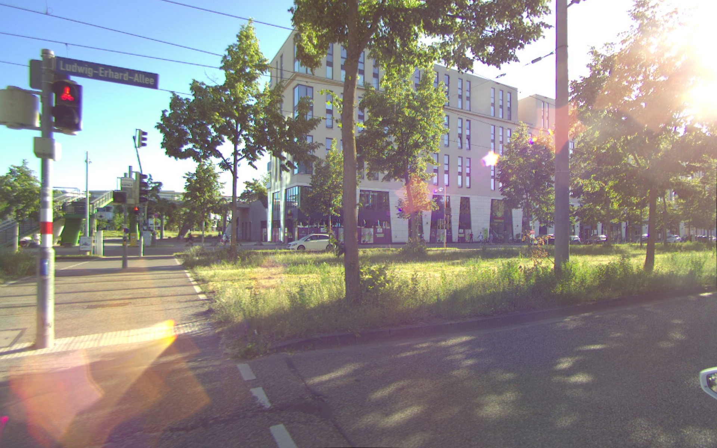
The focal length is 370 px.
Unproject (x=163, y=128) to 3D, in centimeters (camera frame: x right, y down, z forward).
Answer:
(-801, -381, 1492)

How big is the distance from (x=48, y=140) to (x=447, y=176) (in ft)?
177

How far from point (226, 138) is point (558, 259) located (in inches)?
602

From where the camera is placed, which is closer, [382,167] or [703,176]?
[382,167]

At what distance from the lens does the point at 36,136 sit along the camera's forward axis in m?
4.35

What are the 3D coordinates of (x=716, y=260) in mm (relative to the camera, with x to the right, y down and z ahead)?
(13476, 1227, 13964)

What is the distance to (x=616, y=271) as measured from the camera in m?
8.92

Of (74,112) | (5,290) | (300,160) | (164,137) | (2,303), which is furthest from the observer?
(300,160)

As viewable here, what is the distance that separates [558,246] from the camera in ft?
29.2

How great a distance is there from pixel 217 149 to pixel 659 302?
1508 centimetres

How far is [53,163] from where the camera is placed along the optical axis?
14.8 ft

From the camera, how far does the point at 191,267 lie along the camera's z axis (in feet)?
40.8

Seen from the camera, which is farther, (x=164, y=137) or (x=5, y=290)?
(x=164, y=137)

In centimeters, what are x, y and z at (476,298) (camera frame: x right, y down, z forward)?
(199, 120, 636)

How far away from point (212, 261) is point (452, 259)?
984 centimetres

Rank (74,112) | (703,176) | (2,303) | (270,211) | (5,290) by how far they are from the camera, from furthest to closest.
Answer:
(270,211) → (703,176) → (5,290) → (2,303) → (74,112)

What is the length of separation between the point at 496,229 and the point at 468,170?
11.2m

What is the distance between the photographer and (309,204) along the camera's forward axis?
30478 mm

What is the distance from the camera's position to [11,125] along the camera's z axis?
427 cm

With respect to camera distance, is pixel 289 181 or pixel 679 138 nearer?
pixel 679 138

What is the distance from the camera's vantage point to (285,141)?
16182 millimetres

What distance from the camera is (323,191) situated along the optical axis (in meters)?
30.1

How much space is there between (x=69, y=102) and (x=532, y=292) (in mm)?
7715
